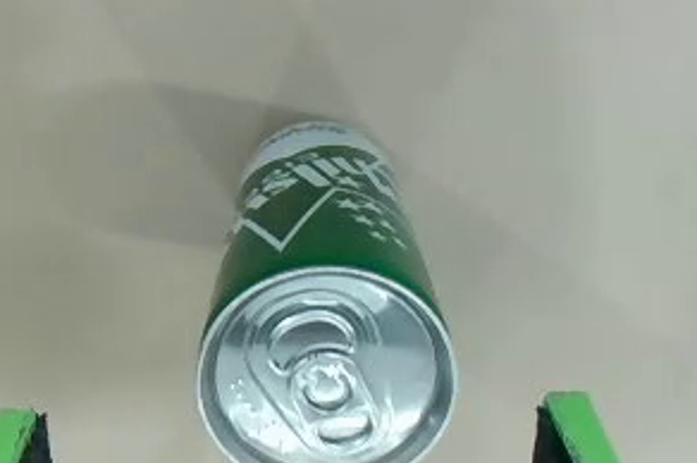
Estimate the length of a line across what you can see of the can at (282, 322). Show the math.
Real size ≈ 4.9 cm
Edges: (201, 350), (427, 274)
Size in the image = √((427 - 201)² + (350 - 274)²) = 238 px
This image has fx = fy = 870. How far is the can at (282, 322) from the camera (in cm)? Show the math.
Depth = focal length · real size / size in the image = 870 · 4.9 / 238 = 17.9 cm
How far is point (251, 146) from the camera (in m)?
0.29
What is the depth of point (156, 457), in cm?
32.4
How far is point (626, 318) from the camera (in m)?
0.31
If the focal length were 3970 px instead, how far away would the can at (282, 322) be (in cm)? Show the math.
Depth = focal length · real size / size in the image = 3970 · 4.9 / 238 = 81.7 cm
